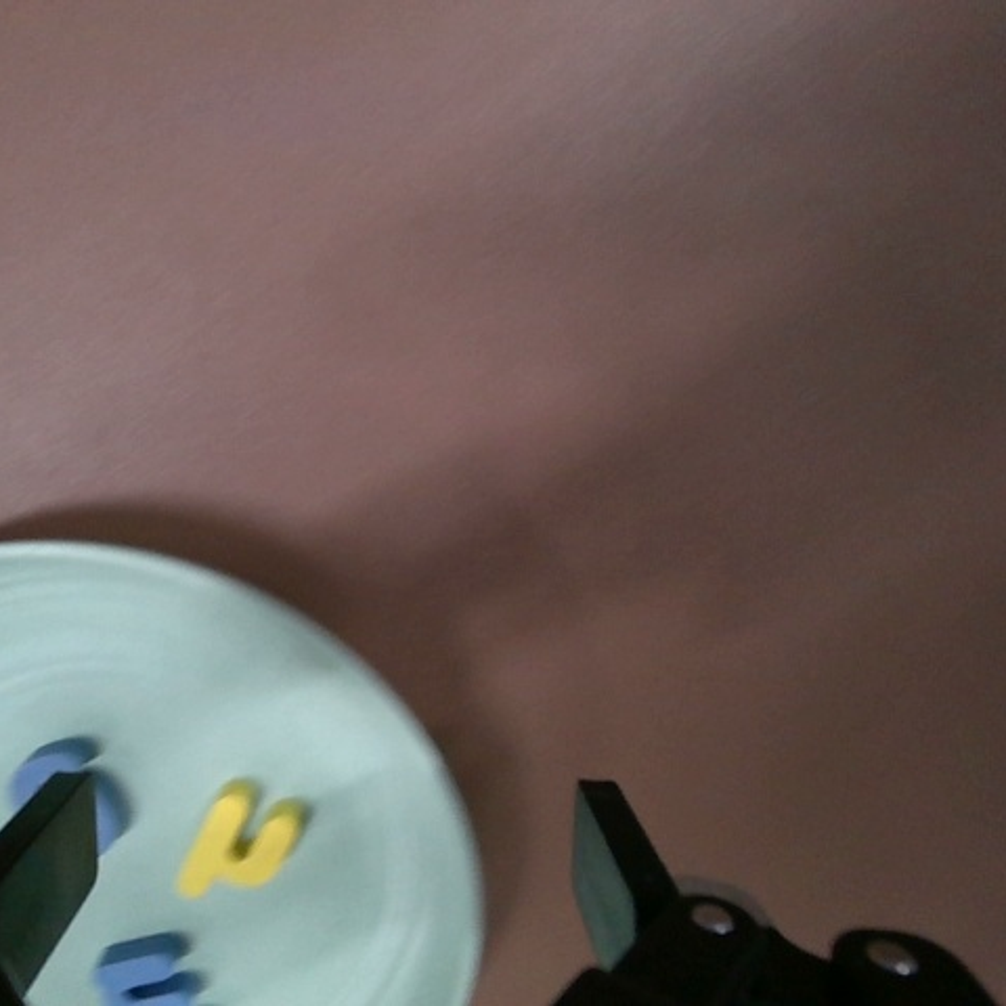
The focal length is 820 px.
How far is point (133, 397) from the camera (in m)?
0.20
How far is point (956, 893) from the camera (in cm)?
23.1
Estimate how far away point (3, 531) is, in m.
0.21
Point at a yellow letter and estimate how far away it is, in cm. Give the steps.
Pixel: (235, 858)
Edge pixels: (202, 830), (279, 867)
Size in the image = √((279 − 202)² + (867 − 830)²) = 85 px
Real size ≈ 2.3 cm
Depth = focal length × real size ÷ size in the image = 820 × 2.3 ÷ 85 = 22.2 cm
